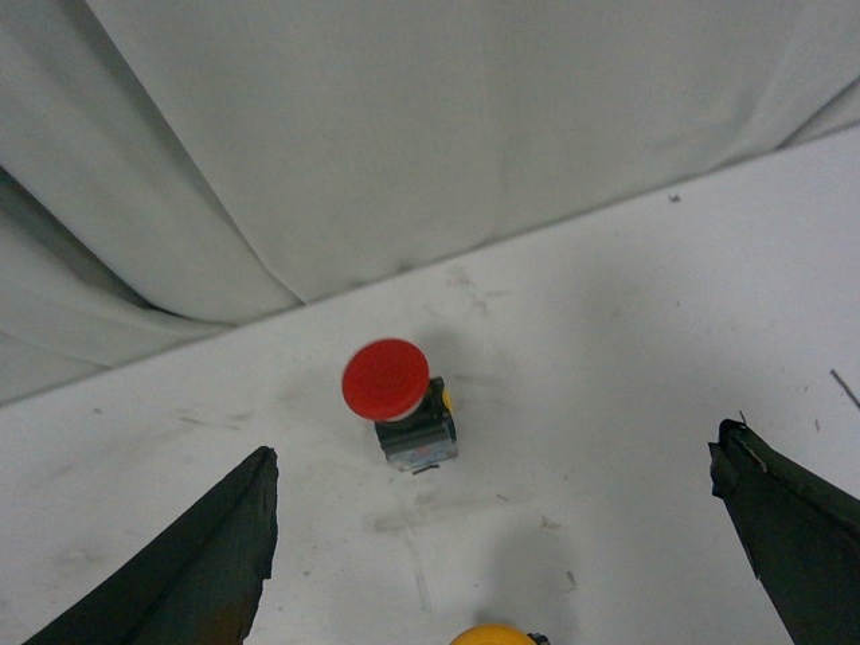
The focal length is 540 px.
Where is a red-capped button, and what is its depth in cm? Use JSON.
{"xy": [386, 376], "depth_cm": 22.6}
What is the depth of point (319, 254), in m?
0.302
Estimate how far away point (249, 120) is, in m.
0.213
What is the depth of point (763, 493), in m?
0.087
